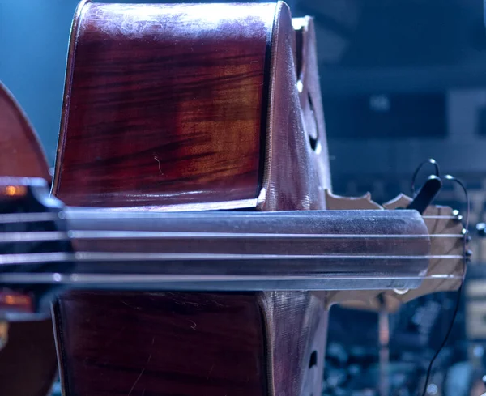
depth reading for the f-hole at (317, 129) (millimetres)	1116
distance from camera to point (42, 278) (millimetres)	669
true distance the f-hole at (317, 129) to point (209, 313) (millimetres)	378
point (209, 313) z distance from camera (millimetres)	814
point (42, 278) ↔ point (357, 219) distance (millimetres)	340
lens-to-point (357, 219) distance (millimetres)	880
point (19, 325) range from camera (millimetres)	961
